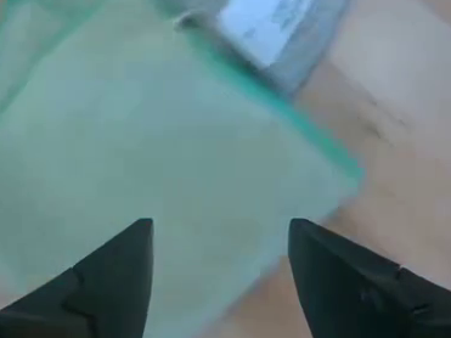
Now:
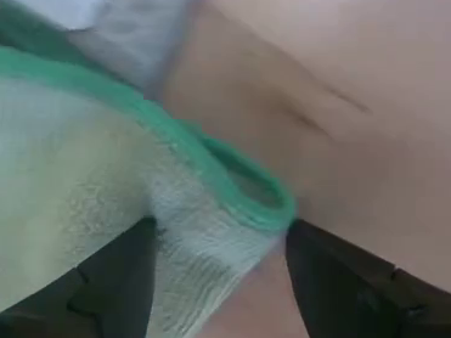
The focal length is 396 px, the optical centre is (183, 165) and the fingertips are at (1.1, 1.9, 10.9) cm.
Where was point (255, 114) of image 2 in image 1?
[343, 123]
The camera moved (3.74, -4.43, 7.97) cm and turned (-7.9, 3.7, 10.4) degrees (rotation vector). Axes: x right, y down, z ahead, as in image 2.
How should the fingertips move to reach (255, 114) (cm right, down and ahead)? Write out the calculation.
In image 1: (343, 123)
Lens distortion: small
Without the rotation = (343, 123) rotated by (7.9, -3.7, -10.4) degrees = (303, 42)
Parallax in y = 42 - 114 = -72 px
Pixels from centre = 42 - 165 = -123 px
Depth = (focal length · move down - pixels from centre · move ahead) / parallax = (396 · (-4.43) - (-123) · 7.97) / (-72) = (-1754.28 - (-980.31)) / (-72) = -773.97 / (-72) = 10.7 cm
Right of the camera = (x - centre x) · depth / focal length = (255 - 183) · 10.7 / 396 = 1.9 cm
Down from the camera = (y - centre y) · depth / focal length = (114 - 165) · 10.7 / 396 = -1.4 cm
From the fingertips = (right, down, depth) - fingertips = (1.9, -1.4, 10.7) - (1.1, 1.9, 10.9) = (0.8, -3.3, -0.2) cm
Is that point where the fingertips would close? no
